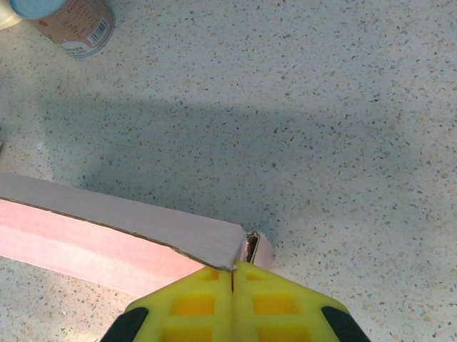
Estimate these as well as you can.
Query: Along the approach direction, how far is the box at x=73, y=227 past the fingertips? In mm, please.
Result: Along where the gripper points, the separation between its tips and the box at x=73, y=227 is 23 mm.
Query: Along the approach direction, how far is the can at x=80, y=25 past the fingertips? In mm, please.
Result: Along where the gripper points, the separation between its tips and the can at x=80, y=25 is 250 mm.
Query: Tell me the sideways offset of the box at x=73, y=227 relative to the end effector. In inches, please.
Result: The left/right displacement of the box at x=73, y=227 relative to the tool tip is 2.5 in to the left.
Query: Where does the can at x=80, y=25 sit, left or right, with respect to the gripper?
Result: In the photo, the can at x=80, y=25 is found to the left of the gripper.
